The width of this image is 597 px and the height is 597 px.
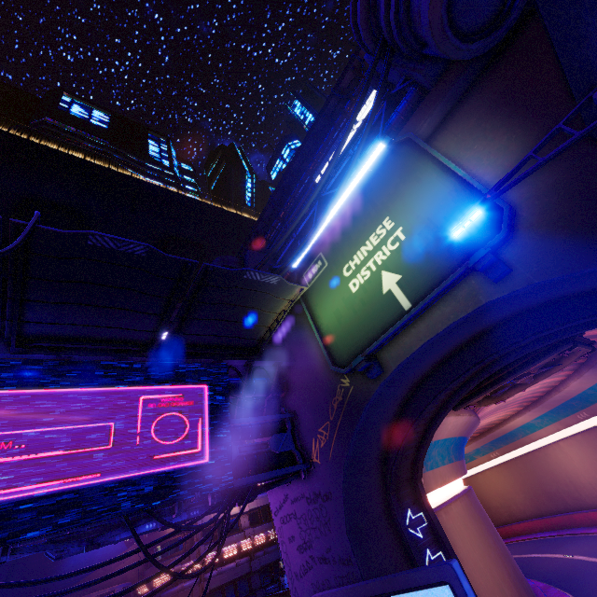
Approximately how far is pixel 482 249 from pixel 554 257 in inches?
61.4

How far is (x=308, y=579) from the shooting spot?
11.9 m

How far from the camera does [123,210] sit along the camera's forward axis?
62.8 meters

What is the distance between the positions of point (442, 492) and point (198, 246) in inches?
2769

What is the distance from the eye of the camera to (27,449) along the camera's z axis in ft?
25.3

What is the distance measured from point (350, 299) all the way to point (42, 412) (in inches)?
397

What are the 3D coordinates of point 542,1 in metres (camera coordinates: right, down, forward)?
(3.57, -4.35, 4.37)

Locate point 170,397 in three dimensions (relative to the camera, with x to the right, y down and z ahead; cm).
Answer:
(-441, 342, 1027)

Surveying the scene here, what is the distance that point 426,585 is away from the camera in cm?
655

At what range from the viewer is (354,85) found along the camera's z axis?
35.7m

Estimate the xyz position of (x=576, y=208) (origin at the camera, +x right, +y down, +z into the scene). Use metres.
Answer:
(6.65, -2.16, 7.15)

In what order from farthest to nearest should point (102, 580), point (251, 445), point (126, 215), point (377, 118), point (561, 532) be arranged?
point (126, 215)
point (561, 532)
point (377, 118)
point (251, 445)
point (102, 580)

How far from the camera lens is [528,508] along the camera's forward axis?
3806 cm

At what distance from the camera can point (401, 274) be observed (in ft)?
32.5

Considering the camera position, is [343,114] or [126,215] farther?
[126,215]

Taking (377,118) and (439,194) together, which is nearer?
(439,194)

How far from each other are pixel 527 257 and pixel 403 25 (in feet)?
26.0

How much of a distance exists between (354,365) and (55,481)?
29.9 feet

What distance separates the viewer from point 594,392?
25016 millimetres

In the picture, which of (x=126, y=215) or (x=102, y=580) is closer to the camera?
(x=102, y=580)

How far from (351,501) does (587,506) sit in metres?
37.9

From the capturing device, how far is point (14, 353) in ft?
27.8

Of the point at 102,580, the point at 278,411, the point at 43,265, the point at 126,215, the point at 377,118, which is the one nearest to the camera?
the point at 43,265
